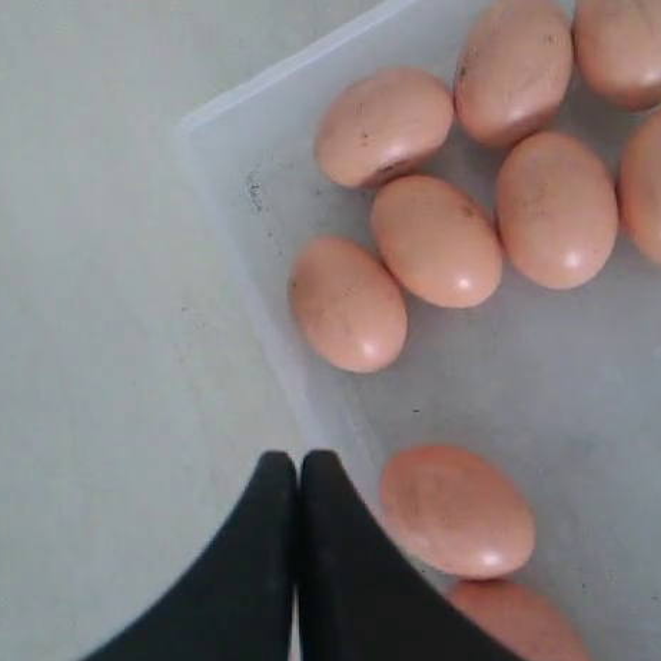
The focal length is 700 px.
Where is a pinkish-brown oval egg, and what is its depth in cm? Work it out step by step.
Pixel: (437, 239)
Opposite edges: (393, 182), (480, 303)
Span in the image = √((480 − 393)² + (303 − 182)²) = 149 px
Real span ≈ 5.6 cm
Distance from the camera = focal length × real span ÷ span in the image = 700 × 5.6 ÷ 149 = 26.3 cm
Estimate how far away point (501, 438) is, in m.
0.288
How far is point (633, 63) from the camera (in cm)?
25.0
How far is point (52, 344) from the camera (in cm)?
34.5
